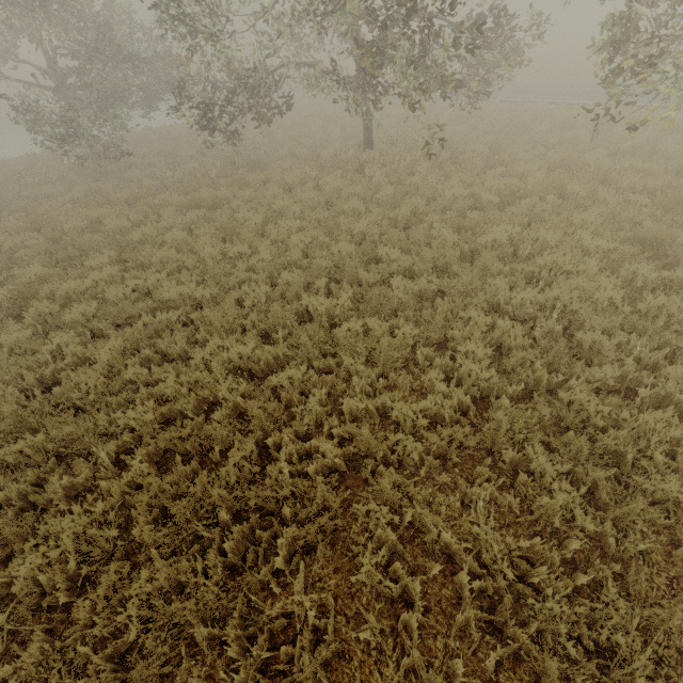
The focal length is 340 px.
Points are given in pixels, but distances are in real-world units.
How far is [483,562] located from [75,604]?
4188 millimetres

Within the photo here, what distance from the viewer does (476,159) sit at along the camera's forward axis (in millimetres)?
12008

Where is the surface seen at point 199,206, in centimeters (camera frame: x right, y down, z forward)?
(-481, -456, 1152)

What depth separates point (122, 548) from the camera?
3.84 meters

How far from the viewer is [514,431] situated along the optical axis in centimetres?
453

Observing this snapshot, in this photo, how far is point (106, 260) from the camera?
8945 mm

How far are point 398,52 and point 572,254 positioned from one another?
5.91m

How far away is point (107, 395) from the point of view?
5.53 meters

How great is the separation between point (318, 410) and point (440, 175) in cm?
1036

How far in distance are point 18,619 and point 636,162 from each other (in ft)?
50.8

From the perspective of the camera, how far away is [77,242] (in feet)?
31.0

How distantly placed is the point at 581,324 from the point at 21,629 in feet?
27.1

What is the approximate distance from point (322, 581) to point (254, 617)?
0.72 metres

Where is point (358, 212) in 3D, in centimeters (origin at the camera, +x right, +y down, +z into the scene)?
(47, -368, 977)

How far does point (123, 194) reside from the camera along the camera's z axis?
42.4ft

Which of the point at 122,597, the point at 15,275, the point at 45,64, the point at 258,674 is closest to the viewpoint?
the point at 258,674

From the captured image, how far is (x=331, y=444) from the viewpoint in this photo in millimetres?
4453

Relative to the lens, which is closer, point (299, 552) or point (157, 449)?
point (299, 552)

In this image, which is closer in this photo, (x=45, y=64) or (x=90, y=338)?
(x=90, y=338)

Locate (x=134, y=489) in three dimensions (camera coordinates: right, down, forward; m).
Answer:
(-2.75, 1.97, 4.55)

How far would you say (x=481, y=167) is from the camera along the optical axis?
11.2 meters

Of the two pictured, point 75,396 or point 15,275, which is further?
point 15,275

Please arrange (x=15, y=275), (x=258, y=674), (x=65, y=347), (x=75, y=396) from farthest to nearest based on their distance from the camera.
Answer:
1. (x=15, y=275)
2. (x=65, y=347)
3. (x=75, y=396)
4. (x=258, y=674)
